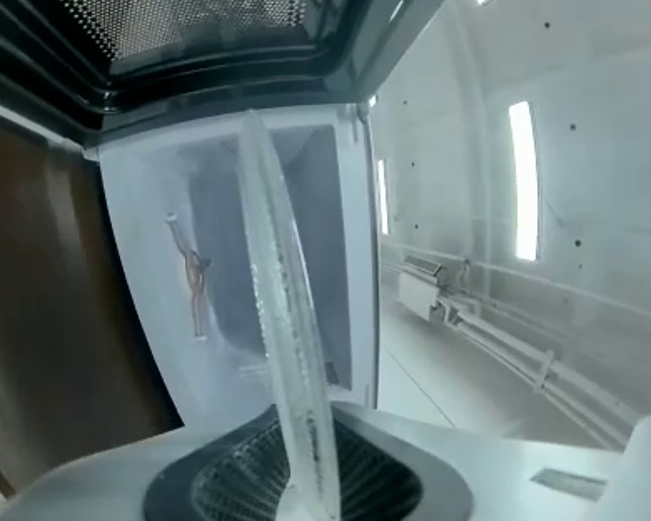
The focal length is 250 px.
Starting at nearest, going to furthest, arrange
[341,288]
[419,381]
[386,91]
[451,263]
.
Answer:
[341,288] < [419,381] < [451,263] < [386,91]

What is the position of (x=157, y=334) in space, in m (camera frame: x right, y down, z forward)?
(-0.174, 0.076, 0.221)

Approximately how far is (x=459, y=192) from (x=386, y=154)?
183.0 centimetres

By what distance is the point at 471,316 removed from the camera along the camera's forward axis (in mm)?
2527

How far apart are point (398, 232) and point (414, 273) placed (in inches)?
48.25

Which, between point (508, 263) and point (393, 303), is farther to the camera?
point (393, 303)

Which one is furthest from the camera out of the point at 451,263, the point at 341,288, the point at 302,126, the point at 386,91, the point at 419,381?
the point at 386,91

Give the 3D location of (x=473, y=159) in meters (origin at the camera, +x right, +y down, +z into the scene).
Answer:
(1.901, -1.304, 2.985)

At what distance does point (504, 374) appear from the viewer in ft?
7.866

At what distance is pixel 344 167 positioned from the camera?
22.0 centimetres

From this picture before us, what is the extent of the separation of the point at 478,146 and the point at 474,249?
51.68 inches

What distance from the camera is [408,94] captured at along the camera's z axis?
3974 millimetres

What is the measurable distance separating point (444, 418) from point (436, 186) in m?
3.249

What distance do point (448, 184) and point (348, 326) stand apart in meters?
3.966

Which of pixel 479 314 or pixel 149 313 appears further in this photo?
pixel 479 314

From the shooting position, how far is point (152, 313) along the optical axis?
0.217 metres

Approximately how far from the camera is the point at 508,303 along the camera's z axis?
9.336ft

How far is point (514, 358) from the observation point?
198.5 cm

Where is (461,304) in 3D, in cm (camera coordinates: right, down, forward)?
(161.5, 49.6, 282.2)

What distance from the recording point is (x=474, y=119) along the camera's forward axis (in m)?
2.803

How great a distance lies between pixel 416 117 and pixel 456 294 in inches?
115.18

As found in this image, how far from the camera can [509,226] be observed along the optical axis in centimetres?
267.9

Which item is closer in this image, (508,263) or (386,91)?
(508,263)
